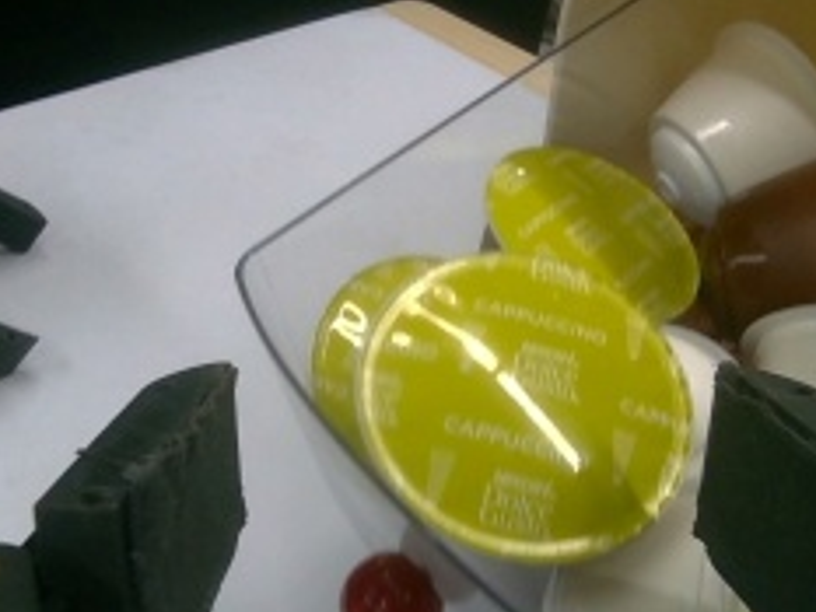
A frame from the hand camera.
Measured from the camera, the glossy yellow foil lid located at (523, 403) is 0.123 m away.
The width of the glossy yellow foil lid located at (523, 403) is 0.053 m.
